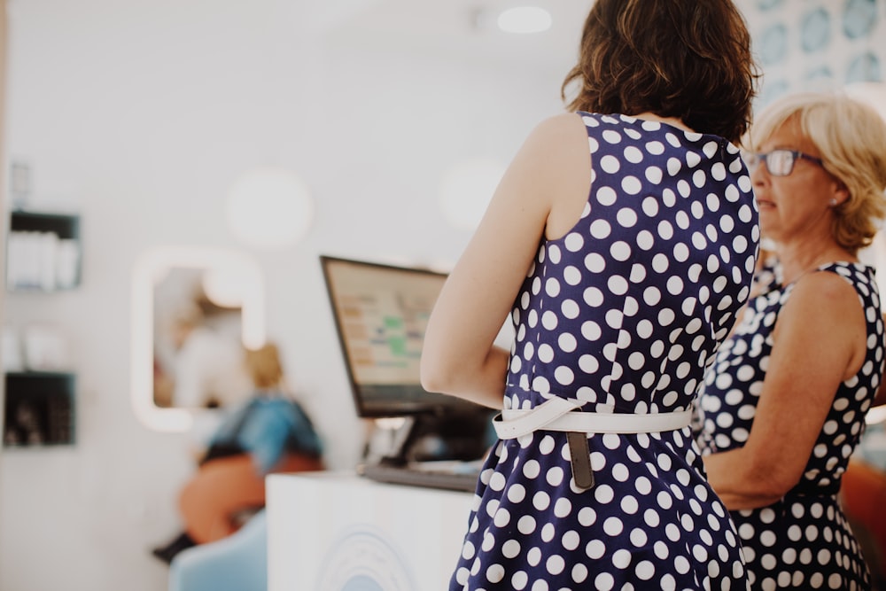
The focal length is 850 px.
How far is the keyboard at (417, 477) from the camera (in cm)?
154.1
